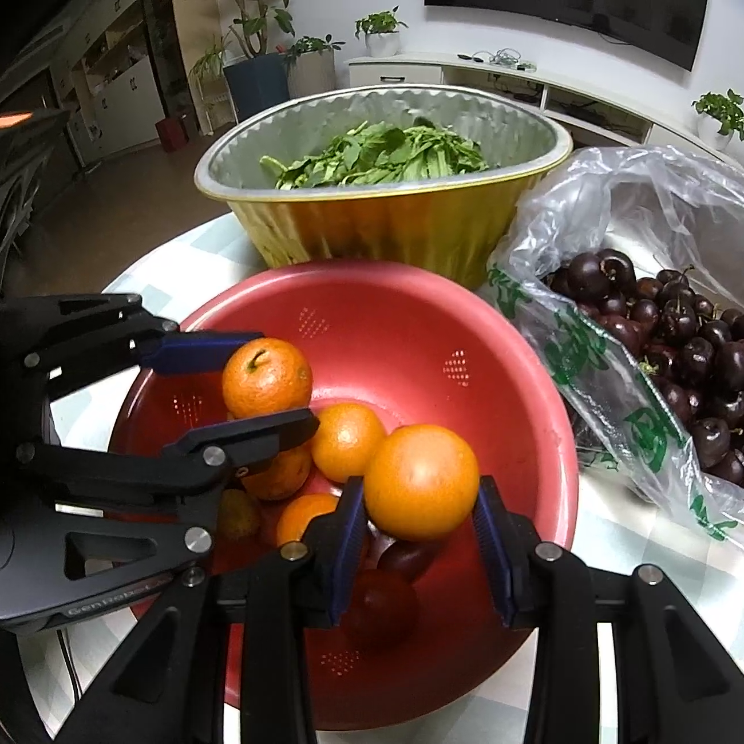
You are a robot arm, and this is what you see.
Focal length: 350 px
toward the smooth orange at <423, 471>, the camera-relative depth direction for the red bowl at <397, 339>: closer
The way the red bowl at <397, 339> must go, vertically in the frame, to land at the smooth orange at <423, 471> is down.
